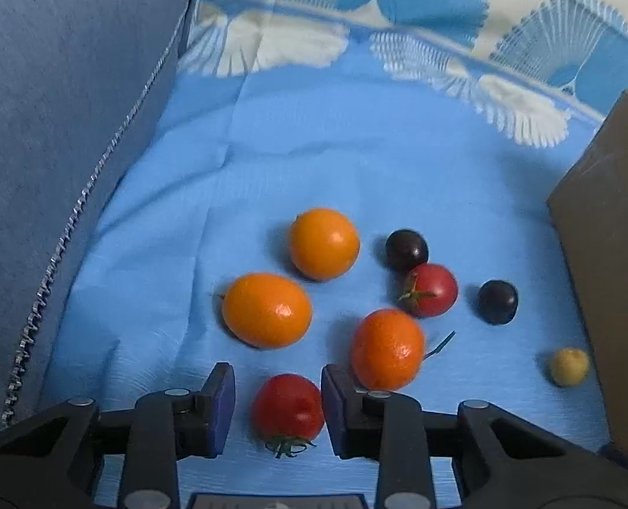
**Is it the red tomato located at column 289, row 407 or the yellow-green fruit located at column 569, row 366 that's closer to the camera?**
The red tomato

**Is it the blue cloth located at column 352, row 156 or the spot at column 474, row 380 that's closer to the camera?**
The spot at column 474, row 380

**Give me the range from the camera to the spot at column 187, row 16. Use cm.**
38.7 cm

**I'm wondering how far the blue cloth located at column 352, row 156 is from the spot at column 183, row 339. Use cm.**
18.7 cm

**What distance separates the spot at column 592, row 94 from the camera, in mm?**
514 mm

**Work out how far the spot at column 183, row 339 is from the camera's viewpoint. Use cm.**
20.1 cm

